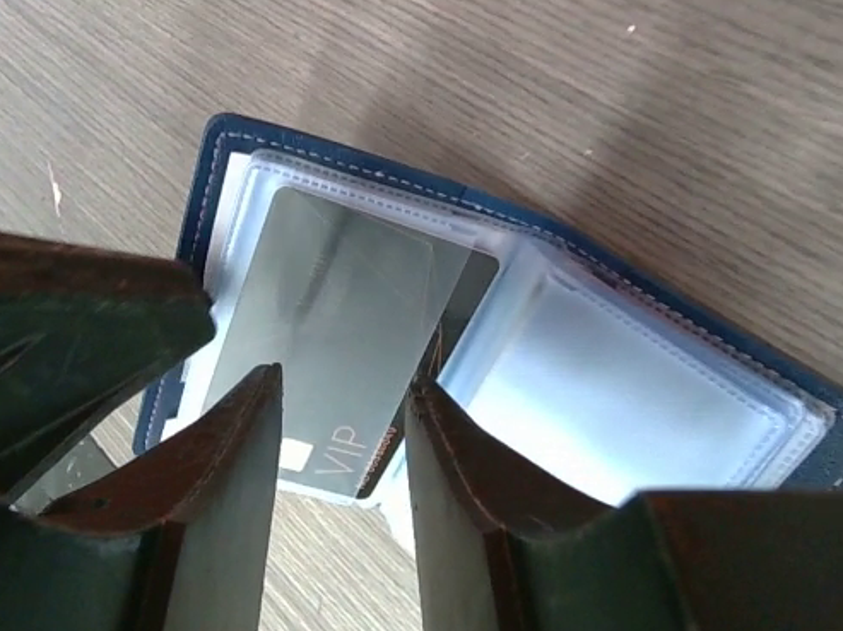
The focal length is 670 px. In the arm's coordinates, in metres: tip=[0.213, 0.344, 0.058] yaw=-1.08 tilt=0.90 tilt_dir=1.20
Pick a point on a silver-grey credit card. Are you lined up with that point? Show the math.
Silver-grey credit card: at (334, 324)
Going straight down, the gripper lands at: (374, 372)
Error right in the picture: about -0.007 m
Error up in the picture: about 0.012 m
Picture right, in the arm's axes = (cos(yaw), sin(yaw)) = (cos(-1.08), sin(-1.08)) = (0.471, -0.882)
Picture up, in the arm's axes = (-sin(yaw), cos(yaw)) = (0.882, 0.471)
Move = error right * picture right + error up * picture up = -0.007 * (0.471, -0.882) + 0.012 * (0.882, 0.471) = (0.007, 0.012) m
Target = tip + move = (0.213, 0.344) + (0.007, 0.012) = (0.220, 0.356) m
Length of the move = sqrt(0.007^2 + 0.012^2) = 0.014 m
Lined up (within 0.02 m)? 0.014 < 0.02, so yes
